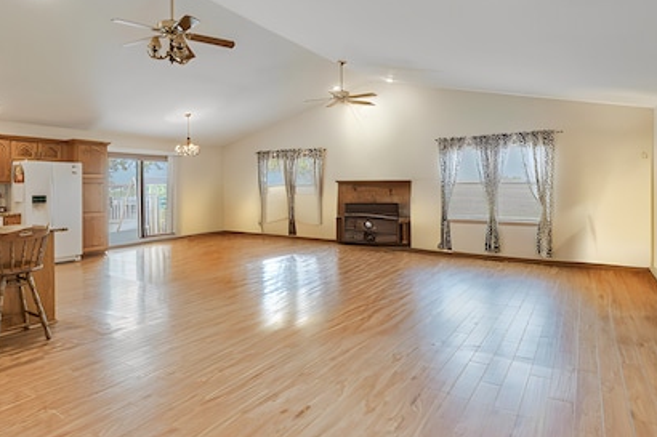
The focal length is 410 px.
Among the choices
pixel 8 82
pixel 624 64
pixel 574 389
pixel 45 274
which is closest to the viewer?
pixel 574 389

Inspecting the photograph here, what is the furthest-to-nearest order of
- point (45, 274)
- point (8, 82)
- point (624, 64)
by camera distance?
point (8, 82)
point (624, 64)
point (45, 274)

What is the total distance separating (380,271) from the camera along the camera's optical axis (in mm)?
6430

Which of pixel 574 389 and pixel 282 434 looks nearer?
pixel 282 434

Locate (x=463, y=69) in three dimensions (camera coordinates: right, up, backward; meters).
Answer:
(1.69, 1.93, -5.54)

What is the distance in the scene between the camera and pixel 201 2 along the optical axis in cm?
426

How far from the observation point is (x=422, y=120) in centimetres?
835

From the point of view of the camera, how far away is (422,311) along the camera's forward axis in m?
4.38

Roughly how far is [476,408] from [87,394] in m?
2.27

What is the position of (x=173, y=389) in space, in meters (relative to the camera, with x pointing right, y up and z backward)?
(-0.97, -1.06, -2.48)

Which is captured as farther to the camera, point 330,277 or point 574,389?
point 330,277

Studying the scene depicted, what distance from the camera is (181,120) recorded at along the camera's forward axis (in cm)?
809

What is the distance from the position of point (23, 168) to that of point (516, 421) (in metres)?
7.15

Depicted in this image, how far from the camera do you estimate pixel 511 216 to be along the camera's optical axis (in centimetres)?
769

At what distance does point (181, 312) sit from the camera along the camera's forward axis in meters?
4.00

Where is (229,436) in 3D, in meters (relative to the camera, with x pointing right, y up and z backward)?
(-0.51, -1.09, -2.05)

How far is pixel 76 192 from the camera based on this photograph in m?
6.73

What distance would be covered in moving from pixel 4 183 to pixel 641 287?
30.8 ft

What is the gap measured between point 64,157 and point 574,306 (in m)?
8.06

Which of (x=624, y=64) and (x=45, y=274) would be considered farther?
(x=624, y=64)

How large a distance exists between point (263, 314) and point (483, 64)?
381cm

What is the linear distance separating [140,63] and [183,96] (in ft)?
5.04

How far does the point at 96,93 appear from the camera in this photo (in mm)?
5898
